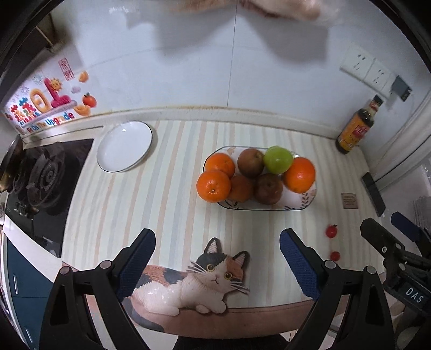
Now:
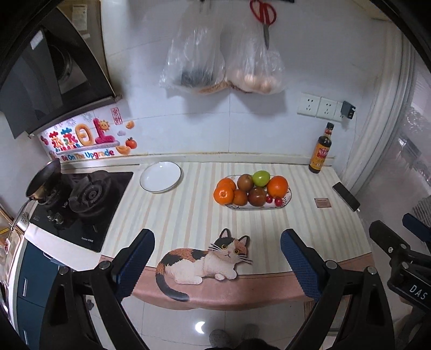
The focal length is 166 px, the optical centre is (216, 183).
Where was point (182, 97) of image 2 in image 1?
[152, 24]
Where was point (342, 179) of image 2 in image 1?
[370, 168]
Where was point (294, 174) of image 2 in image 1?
[318, 153]
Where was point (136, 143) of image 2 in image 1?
[95, 99]
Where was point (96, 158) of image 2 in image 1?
[57, 124]
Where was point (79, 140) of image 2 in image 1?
[36, 108]
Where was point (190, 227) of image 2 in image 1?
[161, 232]
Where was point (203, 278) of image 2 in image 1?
[181, 309]
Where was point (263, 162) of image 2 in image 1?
[277, 126]
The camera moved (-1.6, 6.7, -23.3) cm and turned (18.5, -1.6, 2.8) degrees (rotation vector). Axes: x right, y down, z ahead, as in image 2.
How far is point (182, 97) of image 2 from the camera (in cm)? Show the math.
In image 1: (152, 24)
Lens distortion: too large to triangulate
Depth by eye: about 52.6 cm
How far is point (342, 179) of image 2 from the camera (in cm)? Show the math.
In image 1: (370, 168)
Lens distortion: too large to triangulate
Depth by eye: about 65.1 cm
